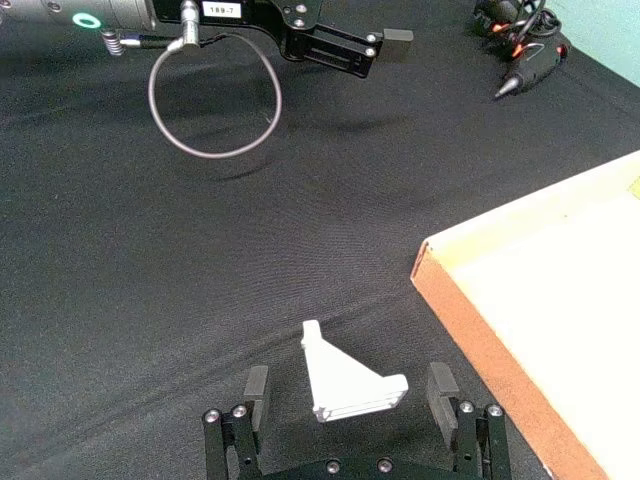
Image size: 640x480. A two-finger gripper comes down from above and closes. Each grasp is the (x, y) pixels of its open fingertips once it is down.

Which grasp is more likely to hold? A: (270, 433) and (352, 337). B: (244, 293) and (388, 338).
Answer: A

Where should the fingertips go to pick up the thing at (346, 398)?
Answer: [[302, 442], [358, 358]]

